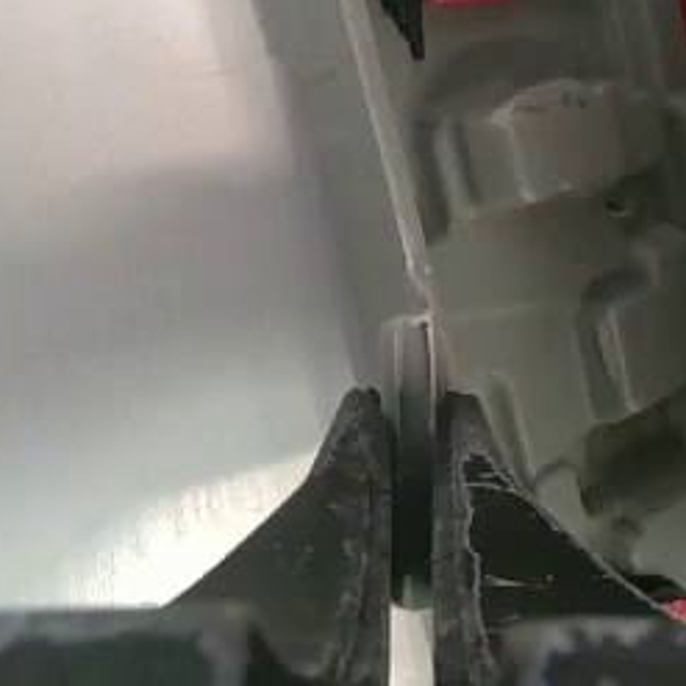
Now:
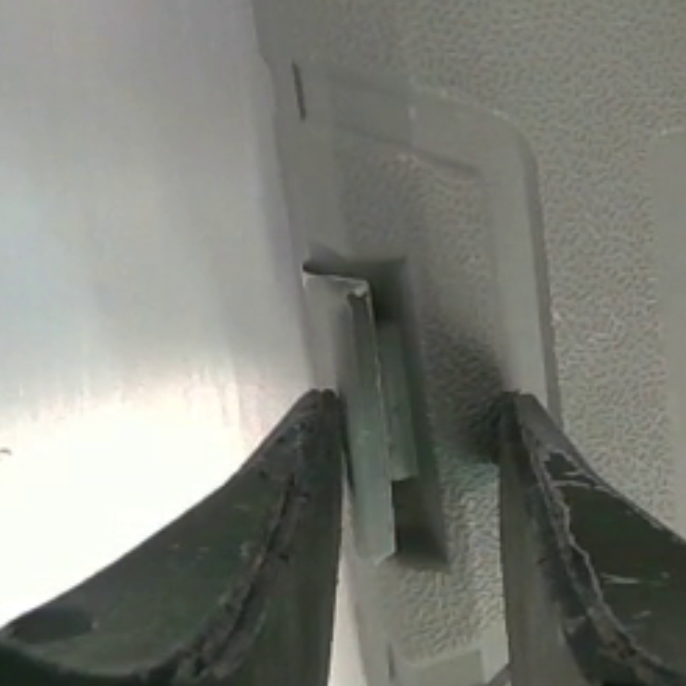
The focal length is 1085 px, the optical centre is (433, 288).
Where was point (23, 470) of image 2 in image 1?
hidden
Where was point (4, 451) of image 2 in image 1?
out of view
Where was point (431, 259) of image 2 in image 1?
moved
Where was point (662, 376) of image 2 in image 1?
moved
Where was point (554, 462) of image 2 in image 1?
on the gripper
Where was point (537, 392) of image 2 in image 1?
moved
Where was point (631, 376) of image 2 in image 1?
moved
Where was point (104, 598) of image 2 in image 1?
on the gripper
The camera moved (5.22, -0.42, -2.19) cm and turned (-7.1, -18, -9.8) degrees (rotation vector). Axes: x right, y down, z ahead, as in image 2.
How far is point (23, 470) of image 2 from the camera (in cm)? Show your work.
Match in image 1: hidden, so can't triangulate
Estimated depth ≈ 17.4 cm
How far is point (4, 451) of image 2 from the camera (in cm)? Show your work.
Match in image 1: out of view, so can't triangulate
Estimated depth ≈ 17.3 cm
